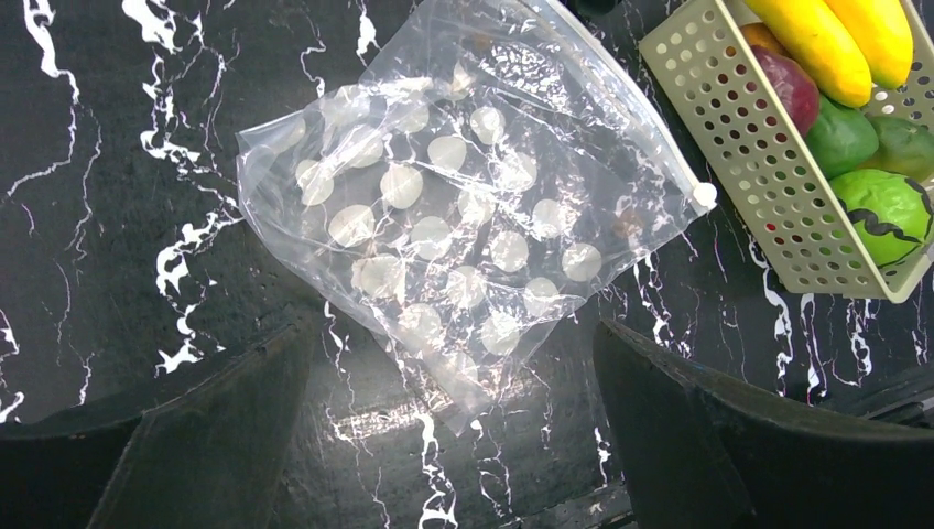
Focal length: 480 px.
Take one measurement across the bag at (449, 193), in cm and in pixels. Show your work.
Physical size ≈ 22.9 cm
Endpoints: (330, 300), (607, 53)
Size in the image = √((607 − 330)² + (300 − 53)²) = 371 px
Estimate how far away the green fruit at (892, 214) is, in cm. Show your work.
Physical size ≈ 6.8 cm
Endpoints: (867, 170), (913, 251)
Size in the image = √((913 − 867)² + (251 − 170)²) = 93 px
Depth = focal length × physical size / size in the image = 480 × 6.8 / 93 = 35.1 cm
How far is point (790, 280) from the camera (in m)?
0.425
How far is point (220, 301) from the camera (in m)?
0.275
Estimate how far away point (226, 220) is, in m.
0.280
